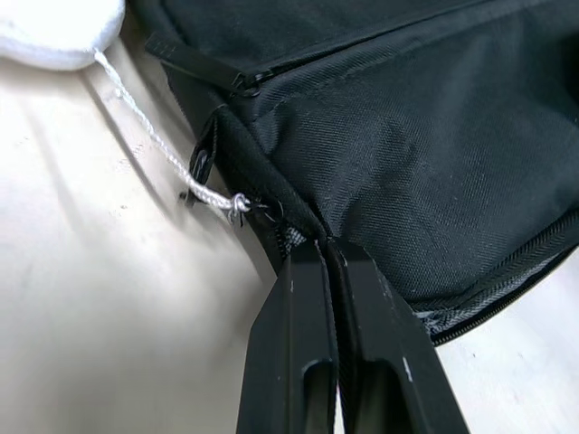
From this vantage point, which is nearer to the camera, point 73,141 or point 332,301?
point 332,301

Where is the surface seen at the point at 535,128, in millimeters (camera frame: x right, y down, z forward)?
(97, -35, 139)

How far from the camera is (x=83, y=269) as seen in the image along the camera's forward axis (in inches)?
4.02

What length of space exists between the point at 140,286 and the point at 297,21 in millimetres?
102

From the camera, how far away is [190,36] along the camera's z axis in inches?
4.51

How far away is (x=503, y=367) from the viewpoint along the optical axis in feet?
0.462

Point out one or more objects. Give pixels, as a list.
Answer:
- thin white cord (170,156)

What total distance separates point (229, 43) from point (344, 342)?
0.097 metres

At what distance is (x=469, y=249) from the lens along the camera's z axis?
0.356ft

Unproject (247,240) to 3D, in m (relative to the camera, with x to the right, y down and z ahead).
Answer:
(-0.014, 0.008, 0.121)

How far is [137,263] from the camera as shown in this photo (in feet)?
0.353

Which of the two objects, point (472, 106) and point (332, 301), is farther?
point (472, 106)

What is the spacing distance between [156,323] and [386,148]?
0.284 ft

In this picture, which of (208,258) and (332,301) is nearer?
(332,301)

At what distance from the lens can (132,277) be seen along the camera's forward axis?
10.5 centimetres

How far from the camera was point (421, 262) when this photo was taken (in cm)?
10.1

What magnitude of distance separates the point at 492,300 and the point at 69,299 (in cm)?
12.3

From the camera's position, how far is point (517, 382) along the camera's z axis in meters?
0.141
